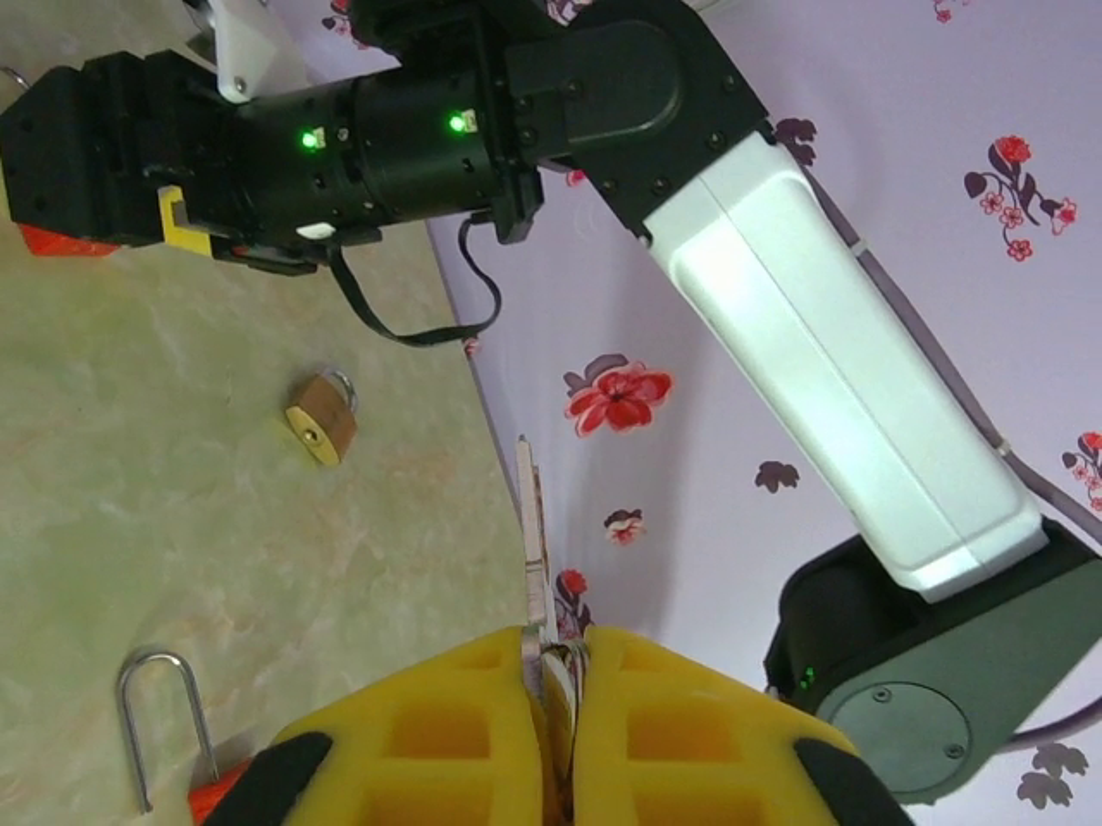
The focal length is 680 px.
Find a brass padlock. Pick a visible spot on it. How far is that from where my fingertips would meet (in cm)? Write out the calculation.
Where the fingertips would meet: at (558, 624), depth: about 9.5 cm
Brass padlock: at (322, 412), depth: about 42.2 cm
Ahead = object depth - fingertip depth = 42.2 - 9.5 = 32.7 cm
Right of the fingertips: about -14.4 cm
Down from the fingertips: about -3.0 cm
Straight-line distance = sqrt(ahead^2 + right^2 + down^2) = sqrt(32.7^2 + (-14.4)^2 + (-3.0)^2) = 35.9 cm
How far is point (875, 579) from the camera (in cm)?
28.5
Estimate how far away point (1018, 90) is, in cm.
63.1
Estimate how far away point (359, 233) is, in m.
0.272
